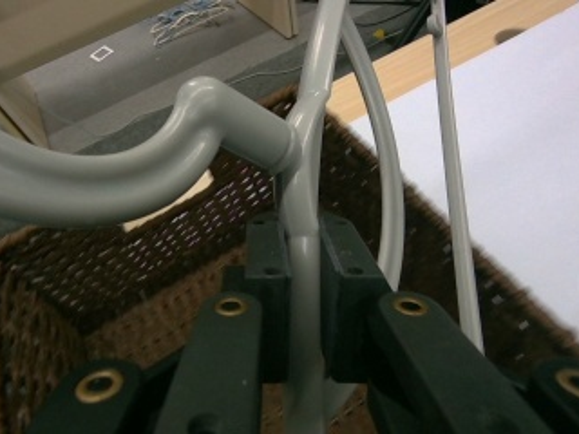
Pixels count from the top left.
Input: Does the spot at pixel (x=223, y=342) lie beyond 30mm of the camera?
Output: Yes
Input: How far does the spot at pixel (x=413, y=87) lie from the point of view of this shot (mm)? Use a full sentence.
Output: From where the picture was taken, the spot at pixel (x=413, y=87) is about 470mm away.
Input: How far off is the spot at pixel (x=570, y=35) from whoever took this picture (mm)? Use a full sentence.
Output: Relative to the camera, the spot at pixel (x=570, y=35) sits at a depth of 470mm.
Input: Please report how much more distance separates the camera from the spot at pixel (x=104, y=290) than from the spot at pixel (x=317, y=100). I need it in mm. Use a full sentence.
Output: The camera's distance to the spot at pixel (x=104, y=290) is greater than its distance to the spot at pixel (x=317, y=100) by 218mm.
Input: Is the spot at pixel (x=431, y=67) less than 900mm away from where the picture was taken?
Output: Yes
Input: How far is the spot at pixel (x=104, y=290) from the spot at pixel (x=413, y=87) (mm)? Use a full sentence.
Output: The vector from the spot at pixel (x=104, y=290) to the spot at pixel (x=413, y=87) has a length of 398mm.
